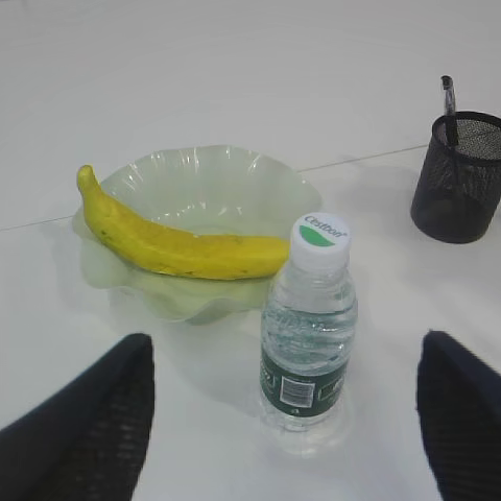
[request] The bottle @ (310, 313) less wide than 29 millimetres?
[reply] No.
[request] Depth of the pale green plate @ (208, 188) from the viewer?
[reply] 533 millimetres.
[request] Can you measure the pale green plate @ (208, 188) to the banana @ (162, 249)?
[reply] 105 millimetres.
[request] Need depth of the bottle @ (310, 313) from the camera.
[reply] 291 millimetres.
